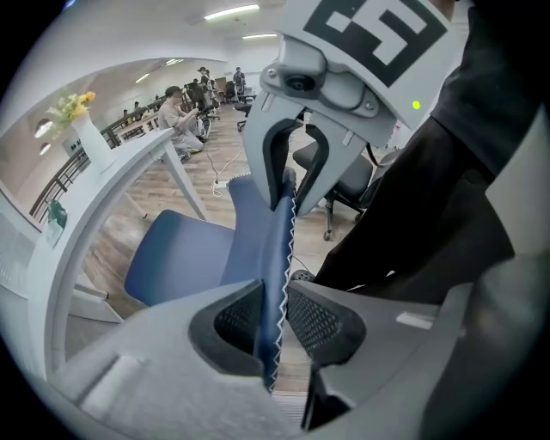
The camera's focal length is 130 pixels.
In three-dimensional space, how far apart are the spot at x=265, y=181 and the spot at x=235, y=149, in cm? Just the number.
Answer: 201.5
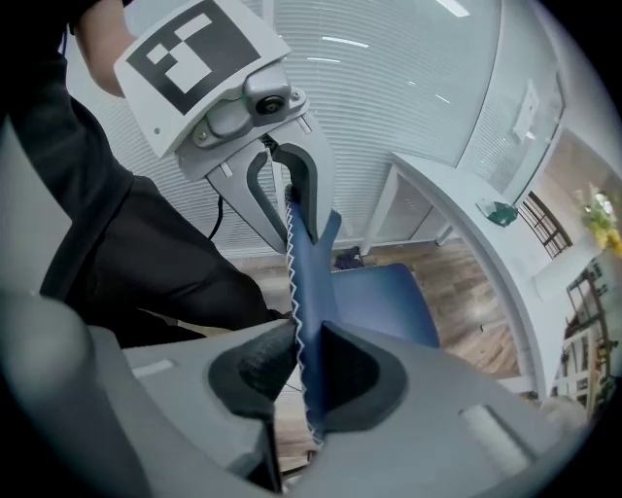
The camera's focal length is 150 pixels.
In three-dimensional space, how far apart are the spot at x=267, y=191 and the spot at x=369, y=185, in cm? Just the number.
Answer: 55.7
